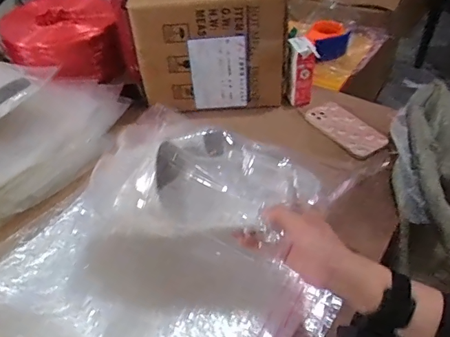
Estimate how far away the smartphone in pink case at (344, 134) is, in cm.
84.8
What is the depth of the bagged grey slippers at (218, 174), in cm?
50.2
